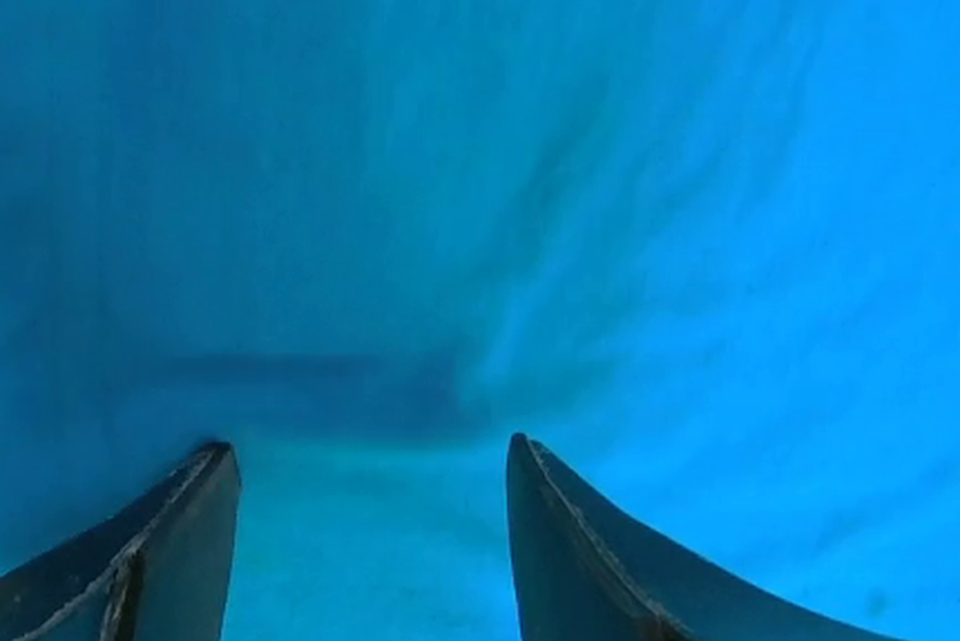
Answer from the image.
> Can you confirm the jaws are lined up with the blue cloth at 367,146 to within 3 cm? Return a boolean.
false
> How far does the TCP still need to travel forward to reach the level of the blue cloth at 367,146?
about 31 mm
